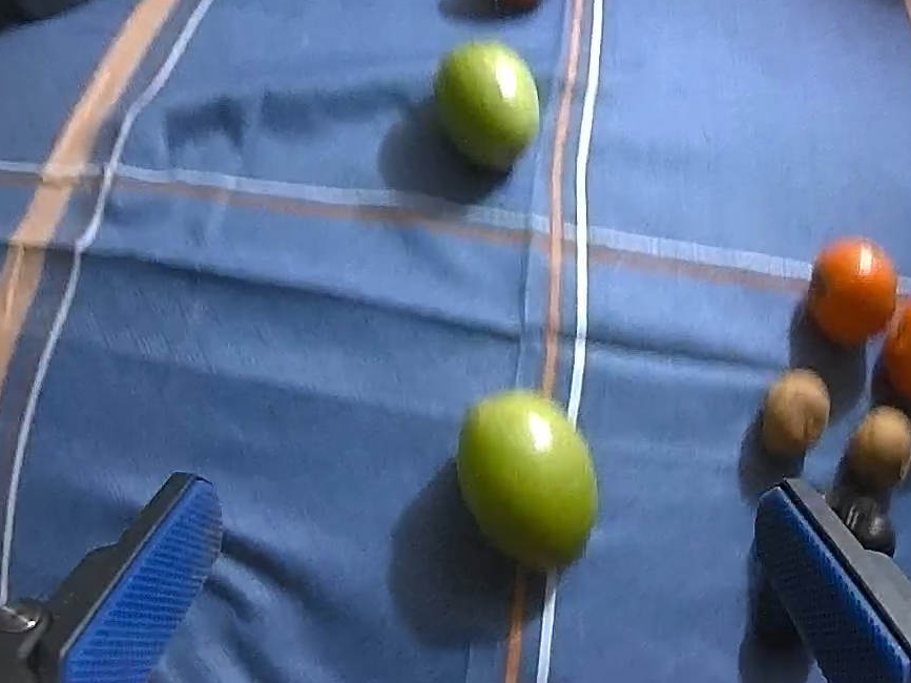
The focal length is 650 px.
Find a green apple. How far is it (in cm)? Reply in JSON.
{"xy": [521, 461], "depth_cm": 16.8}
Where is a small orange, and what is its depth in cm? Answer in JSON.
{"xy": [853, 282], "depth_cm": 19.6}
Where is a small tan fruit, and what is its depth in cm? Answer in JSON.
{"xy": [795, 405], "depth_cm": 18.8}
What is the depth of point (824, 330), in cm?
21.1
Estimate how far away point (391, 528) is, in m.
0.190
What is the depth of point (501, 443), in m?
0.171
